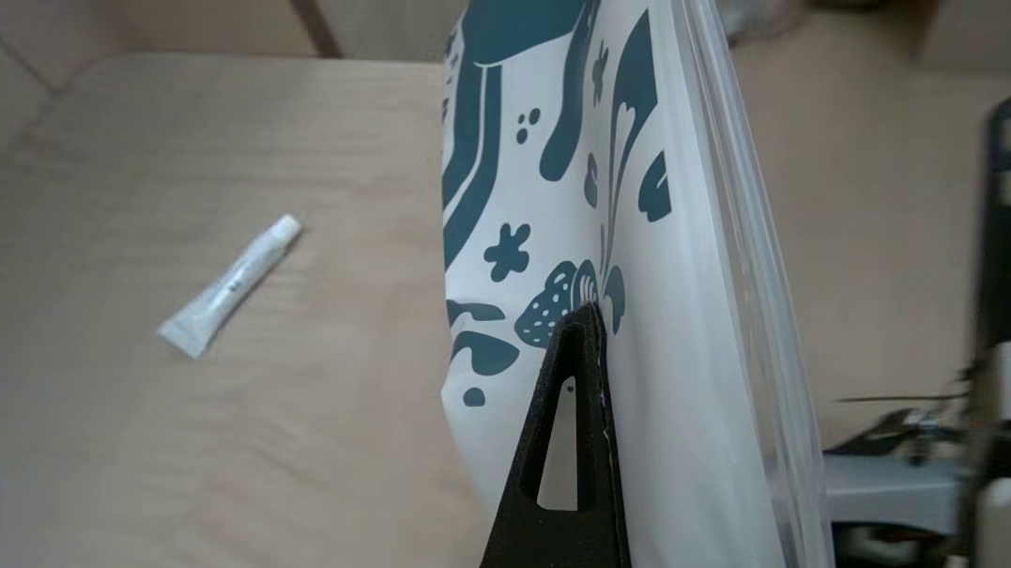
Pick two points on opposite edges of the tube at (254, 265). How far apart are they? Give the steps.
Physical size: about 7.5 cm
Endpoints: (174, 346), (300, 221)
Size in the image = sqrt((300 - 174)^2 + (346 - 221)^2) = 177 px
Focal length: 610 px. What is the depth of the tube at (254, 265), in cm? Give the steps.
Distance from the camera = focal length * physical size / size in the image = 610 * 7.5 / 177 = 25.8 cm
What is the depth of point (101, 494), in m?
0.238
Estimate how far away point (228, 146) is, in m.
0.322
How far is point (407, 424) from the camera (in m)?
0.229
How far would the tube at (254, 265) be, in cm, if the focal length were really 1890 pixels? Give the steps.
Distance from the camera = focal length * physical size / size in the image = 1890 * 7.5 / 177 = 80.1 cm
